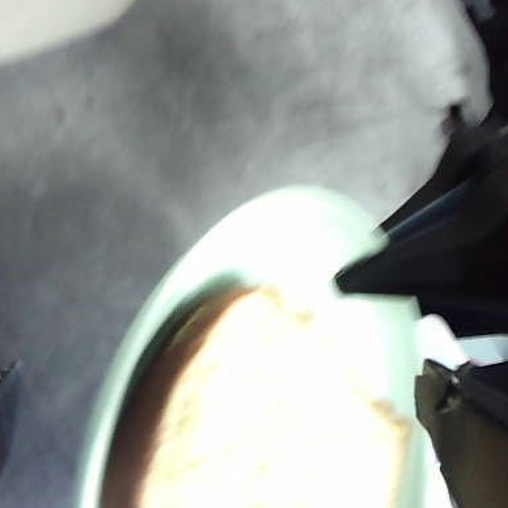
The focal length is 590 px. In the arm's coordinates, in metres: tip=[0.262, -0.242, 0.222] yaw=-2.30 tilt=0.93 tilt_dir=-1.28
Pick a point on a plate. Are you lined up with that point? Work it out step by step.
Plate: at (122, 392)
Going straight down, the gripper lands at: (182, 392)
Gap right in the picture ≈ -0.013 m
Gap up in the picture ≈ 0.000 m
Picture right, in the arm's axes = (cos(yaw), sin(yaw)) = (cos(-2.30), sin(-2.30)) = (-0.666, -0.746)
Picture up, in the arm's axes = (-sin(yaw), cos(yaw)) = (0.746, -0.666)
Move = gap right × picture right + gap up × picture up = -0.013 × (-0.666, -0.746) + 0.000 × (0.746, -0.666) = (0.009, 0.010) m
Goal = tip + move = (0.262, -0.242) + (0.009, 0.010) = (0.271, -0.232) m
Distance to move = √(0.009² + 0.010²) = 0.013 m
Lined up (within 0.02 m)? 0.013 < 0.02, so yes
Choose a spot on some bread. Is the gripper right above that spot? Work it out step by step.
Bread: at (266, 458)
Going straight down, the gripper lands at: (182, 392)
Gap right in the picture ≈ 0.032 m
Gap up in the picture ≈ -0.013 m
Picture right, in the arm's axes = (cos(yaw), sin(yaw)) = (cos(-2.30), sin(-2.30)) = (-0.666, -0.746)
Picture up, in the arm's axes = (-sin(yaw), cos(yaw)) = (0.746, -0.666)
Move = gap right × picture right + gap up × picture up = 0.032 × (-0.666, -0.746) + (-0.013) × (0.746, -0.666) = (-0.031, -0.015) m
Goal = tip + move = (0.262, -0.242) + (-0.031, -0.015) = (0.231, -0.257) m
Distance to move = √((-0.031)² + (-0.015)²) = 0.034 m
Lined up (within 0.02 m)? 0.034 ≥ 0.02, so no
